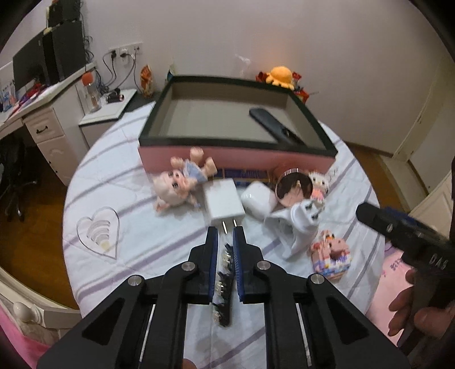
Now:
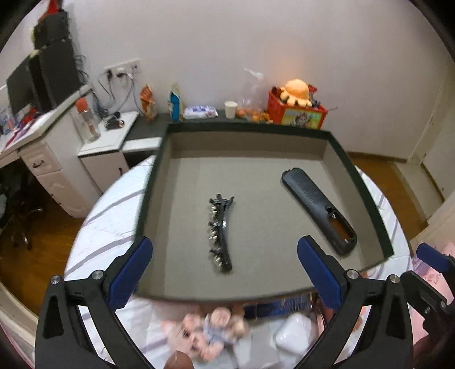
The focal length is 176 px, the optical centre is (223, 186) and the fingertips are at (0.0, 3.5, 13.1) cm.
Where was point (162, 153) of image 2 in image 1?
[164, 96]
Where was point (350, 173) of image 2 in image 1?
[305, 115]
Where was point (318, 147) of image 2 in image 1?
[281, 99]
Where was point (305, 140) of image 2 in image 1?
[269, 93]
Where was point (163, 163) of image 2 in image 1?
[164, 102]
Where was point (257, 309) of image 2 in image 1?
[224, 171]
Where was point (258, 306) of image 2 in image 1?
[225, 170]
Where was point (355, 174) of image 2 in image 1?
[309, 116]
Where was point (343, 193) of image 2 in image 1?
[298, 126]
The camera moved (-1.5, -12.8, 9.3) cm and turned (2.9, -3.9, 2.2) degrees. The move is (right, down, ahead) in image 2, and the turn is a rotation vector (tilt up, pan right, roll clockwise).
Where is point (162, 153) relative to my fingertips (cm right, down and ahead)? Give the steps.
In image 1: (164, 96)
Lens distortion: too large to triangulate
Depth: about 22.4 cm
Right of the camera: about -8.2 cm
Down from the camera: about -4.4 cm
From the fingertips = (right, down, depth) - fingertips = (-8.2, -4.4, 22.4) - (0.0, 3.5, 13.1) = (-8.2, -7.9, 9.3) cm
Is that point where the fingertips would close? no
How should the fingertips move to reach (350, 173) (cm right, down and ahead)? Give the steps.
In image 1: (305, 115)
Lens distortion: too large to triangulate
Depth: about 21.7 cm
Right of the camera: about 19.5 cm
Down from the camera: about -2.0 cm
From the fingertips = (right, down, depth) - fingertips = (19.5, -2.0, 21.7) - (0.0, 3.5, 13.1) = (19.5, -5.5, 8.6) cm
Is that point where the fingertips would close? no
